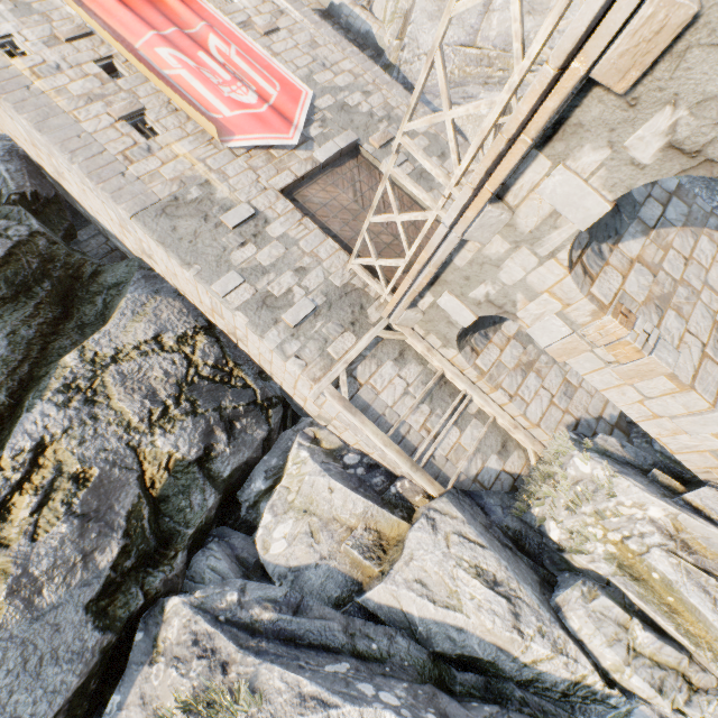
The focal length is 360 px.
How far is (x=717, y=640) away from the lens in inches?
186

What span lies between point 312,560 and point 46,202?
37.6 feet

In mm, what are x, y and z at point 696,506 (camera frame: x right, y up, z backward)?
(5124, -2242, -5457)

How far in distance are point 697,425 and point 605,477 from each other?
151 cm

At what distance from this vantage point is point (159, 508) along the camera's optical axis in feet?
22.3

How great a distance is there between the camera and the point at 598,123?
361 cm

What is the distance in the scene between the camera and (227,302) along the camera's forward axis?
744cm

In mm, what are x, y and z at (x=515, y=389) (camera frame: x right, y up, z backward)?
(3382, -667, -7758)

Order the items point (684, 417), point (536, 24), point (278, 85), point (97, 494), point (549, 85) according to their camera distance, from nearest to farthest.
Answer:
point (549, 85) → point (684, 417) → point (97, 494) → point (278, 85) → point (536, 24)

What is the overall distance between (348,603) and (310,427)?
153 inches

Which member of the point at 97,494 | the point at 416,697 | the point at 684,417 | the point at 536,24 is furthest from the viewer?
the point at 536,24

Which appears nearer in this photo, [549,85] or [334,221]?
[549,85]

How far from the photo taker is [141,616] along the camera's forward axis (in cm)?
598

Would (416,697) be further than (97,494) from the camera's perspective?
No

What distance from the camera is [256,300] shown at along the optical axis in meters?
7.62

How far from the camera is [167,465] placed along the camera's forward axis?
700 cm

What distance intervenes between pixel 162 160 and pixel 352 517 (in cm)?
886

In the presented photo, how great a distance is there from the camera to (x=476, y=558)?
564 centimetres

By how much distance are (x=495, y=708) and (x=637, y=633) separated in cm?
225

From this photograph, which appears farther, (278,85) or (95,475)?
(278,85)

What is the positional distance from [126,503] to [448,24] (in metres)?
8.12

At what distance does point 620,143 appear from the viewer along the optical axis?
11.8 feet

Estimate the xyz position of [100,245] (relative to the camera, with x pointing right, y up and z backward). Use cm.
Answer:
(-741, 326, -1028)
